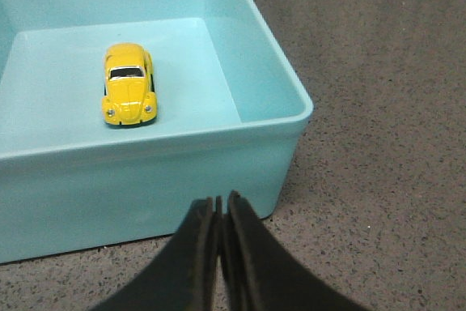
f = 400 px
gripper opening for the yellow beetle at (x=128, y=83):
0.04 meters
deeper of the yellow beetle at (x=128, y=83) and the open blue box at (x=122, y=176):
The yellow beetle
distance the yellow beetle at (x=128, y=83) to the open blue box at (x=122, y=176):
0.15 meters
